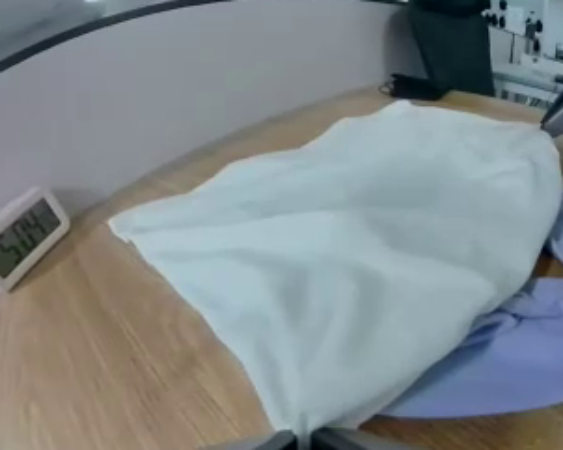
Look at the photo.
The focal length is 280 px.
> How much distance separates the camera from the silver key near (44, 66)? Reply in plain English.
I can't spot any silver key.
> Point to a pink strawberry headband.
I'd need a view that shows the pink strawberry headband, and this one doesn't.
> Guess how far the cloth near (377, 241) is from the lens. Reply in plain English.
Maybe 15.6 centimetres.
